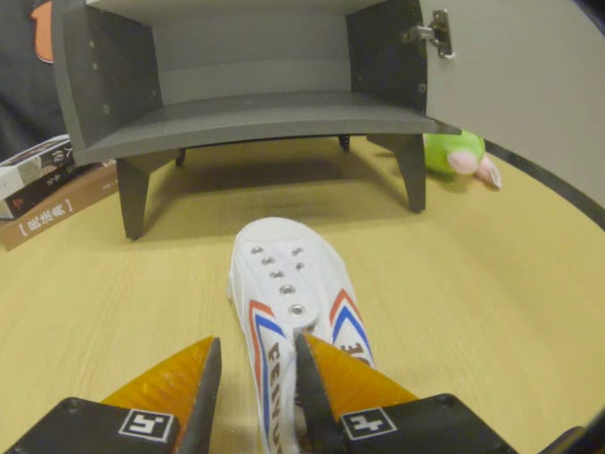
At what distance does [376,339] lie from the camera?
18.2cm

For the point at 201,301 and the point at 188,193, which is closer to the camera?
the point at 201,301

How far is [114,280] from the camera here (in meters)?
0.213

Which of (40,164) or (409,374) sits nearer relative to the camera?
(409,374)

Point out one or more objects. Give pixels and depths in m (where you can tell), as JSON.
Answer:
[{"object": "shoe cabinet", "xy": [243, 45], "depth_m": 0.379}, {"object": "green plush toy", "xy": [460, 155]}, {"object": "white sneaker", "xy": [288, 285]}]

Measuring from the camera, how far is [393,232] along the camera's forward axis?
0.290 meters

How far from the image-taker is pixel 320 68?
426mm

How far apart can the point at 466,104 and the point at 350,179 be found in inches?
8.76

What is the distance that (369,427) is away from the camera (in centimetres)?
6.5

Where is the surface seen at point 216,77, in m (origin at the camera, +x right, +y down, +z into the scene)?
(-0.128, -0.282, 0.402)

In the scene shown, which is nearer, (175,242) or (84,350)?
(84,350)

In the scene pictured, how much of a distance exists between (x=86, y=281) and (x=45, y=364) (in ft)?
0.336

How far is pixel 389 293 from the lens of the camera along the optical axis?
219 millimetres

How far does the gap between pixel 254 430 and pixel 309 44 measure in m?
0.551

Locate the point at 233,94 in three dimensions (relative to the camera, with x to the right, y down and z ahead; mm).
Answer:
(-103, -252, 426)

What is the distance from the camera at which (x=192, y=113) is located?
27.3cm

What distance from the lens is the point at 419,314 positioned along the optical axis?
0.657 feet

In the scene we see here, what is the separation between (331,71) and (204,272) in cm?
42.4
